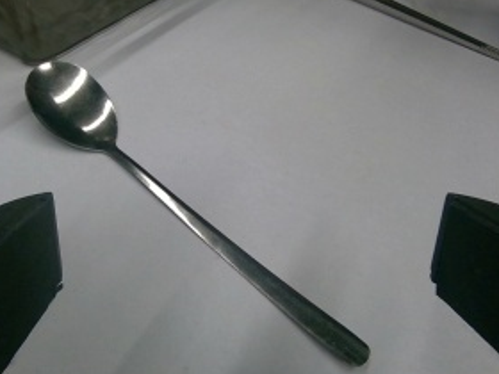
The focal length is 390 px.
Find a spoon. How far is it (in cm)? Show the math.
Location: (189, 214)
Edges: (35, 67), (316, 343)
Size in pixels = √((316 − 35)² + (343 − 67)²) = 394 px
Real size ≈ 17.0 cm
Distance = focal length × real size ÷ size in pixels = 390 × 17.0 ÷ 394 = 16.8 cm
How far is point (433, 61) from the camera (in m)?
0.270
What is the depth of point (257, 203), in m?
0.173
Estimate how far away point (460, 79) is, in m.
0.259
